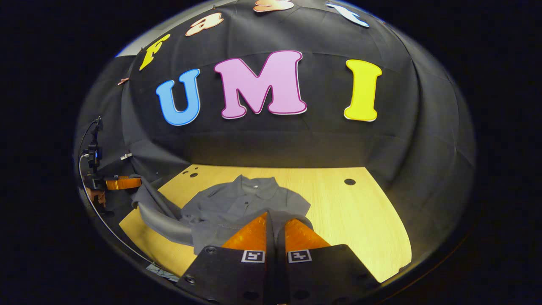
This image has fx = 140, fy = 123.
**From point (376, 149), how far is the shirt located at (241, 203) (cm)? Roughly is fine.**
68 centimeters

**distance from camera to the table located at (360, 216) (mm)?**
332 millimeters

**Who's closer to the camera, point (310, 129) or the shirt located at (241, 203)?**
the shirt located at (241, 203)

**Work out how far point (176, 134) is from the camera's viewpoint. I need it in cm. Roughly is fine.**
64 centimeters

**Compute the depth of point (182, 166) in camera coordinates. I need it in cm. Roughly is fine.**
80 centimeters

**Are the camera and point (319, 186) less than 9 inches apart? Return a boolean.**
false

